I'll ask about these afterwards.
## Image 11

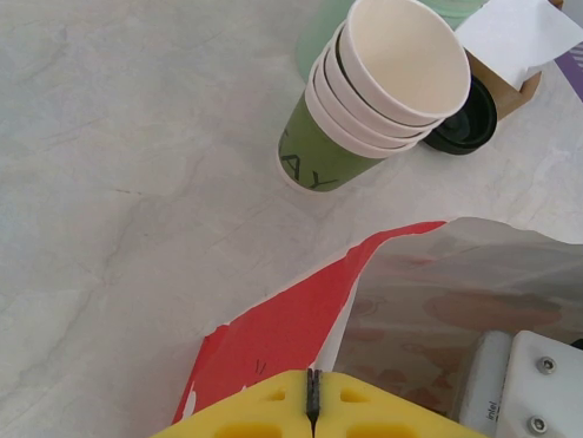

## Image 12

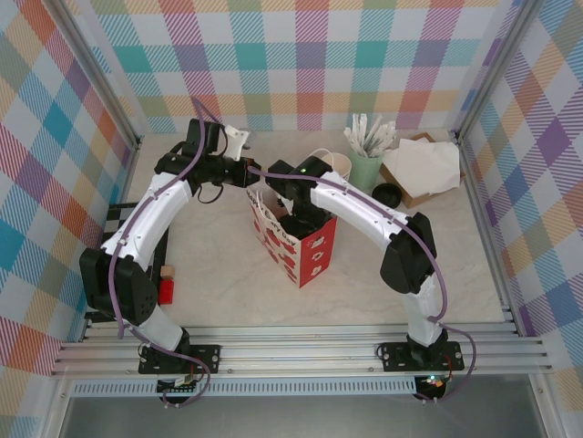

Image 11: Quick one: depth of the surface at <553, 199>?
It's 522 mm away.
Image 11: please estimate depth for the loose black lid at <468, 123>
477 mm or so.
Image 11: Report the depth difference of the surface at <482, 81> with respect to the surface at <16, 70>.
Close to 130 mm.
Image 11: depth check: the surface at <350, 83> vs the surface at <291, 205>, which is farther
The more distant is the surface at <291, 205>.
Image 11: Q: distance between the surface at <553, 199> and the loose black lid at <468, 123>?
About 150 mm.
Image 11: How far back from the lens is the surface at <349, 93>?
270 mm, roughly.
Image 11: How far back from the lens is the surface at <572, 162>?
Depth: 561 mm.
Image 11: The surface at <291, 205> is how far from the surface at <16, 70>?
roughly 226 mm
